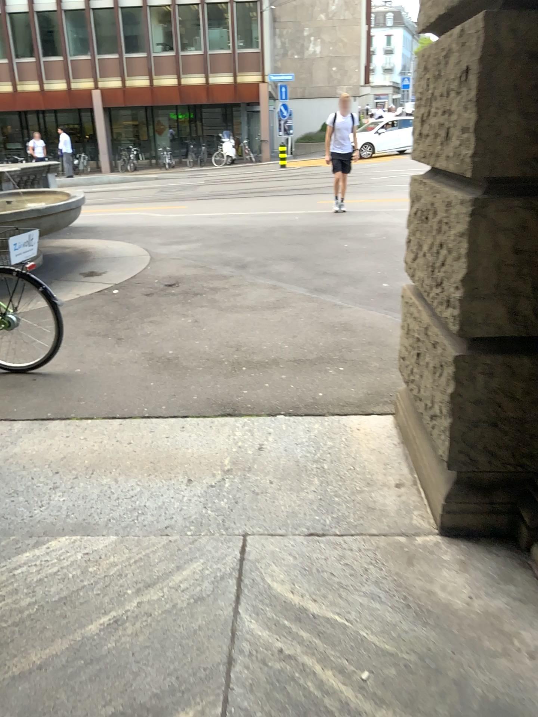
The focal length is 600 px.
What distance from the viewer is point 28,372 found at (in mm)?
3951

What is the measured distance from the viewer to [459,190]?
6.55 ft

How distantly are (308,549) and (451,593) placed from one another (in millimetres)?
509

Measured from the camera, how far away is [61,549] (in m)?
2.21

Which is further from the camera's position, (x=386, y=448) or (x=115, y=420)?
(x=115, y=420)

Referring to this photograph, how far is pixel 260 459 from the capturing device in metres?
2.85

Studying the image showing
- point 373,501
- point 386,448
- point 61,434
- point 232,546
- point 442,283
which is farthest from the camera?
point 61,434

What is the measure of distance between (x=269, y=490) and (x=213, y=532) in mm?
368

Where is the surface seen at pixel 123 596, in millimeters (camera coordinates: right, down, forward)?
(-477, 811, 1976)

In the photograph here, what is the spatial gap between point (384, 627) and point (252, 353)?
255 centimetres

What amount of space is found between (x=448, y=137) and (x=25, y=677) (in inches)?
81.5

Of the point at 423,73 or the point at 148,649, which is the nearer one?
the point at 148,649

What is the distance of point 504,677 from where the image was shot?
1651 mm

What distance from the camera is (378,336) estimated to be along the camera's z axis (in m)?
4.46

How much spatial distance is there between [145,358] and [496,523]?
2.63 metres

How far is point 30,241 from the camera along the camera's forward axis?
12.5 feet

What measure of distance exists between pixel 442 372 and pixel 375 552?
69 centimetres

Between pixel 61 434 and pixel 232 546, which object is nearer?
pixel 232 546

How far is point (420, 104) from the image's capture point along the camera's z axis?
2338mm

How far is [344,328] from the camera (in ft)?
15.2

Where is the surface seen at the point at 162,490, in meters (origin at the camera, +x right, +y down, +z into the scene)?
(-0.46, 0.61, 2.60)

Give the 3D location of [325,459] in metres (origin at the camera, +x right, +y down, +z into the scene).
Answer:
(0.27, 0.51, 2.81)

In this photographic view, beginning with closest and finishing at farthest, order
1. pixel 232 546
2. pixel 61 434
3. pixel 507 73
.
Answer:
pixel 507 73
pixel 232 546
pixel 61 434
